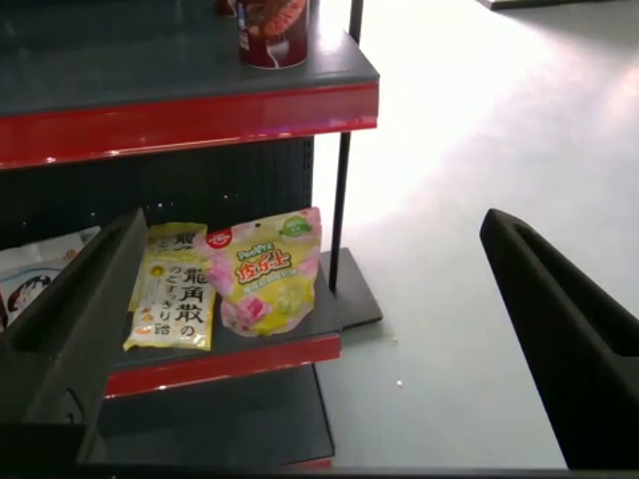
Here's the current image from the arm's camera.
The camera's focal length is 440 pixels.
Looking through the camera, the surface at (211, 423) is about 99 cm away.
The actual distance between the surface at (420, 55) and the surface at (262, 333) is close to 234 cm.
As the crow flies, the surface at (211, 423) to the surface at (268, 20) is 90 cm.
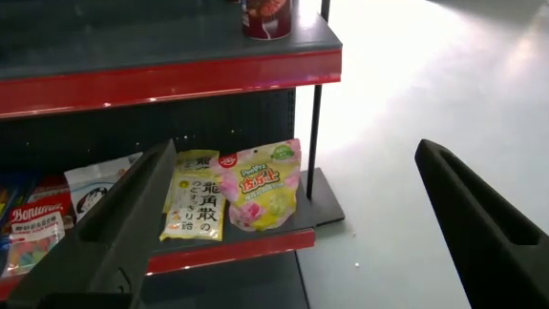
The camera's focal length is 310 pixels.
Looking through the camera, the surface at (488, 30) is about 260 cm away.
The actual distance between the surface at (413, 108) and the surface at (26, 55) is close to 187 cm.
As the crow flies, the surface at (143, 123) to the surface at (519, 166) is 172 cm.
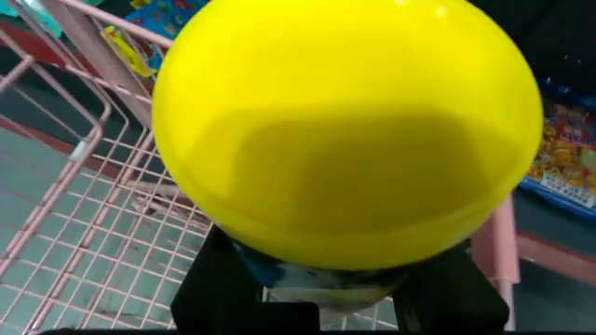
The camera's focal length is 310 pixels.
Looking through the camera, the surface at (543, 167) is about 44 cm away.
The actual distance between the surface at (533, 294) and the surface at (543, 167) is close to 18 cm.
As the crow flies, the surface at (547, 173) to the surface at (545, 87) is 17 cm.
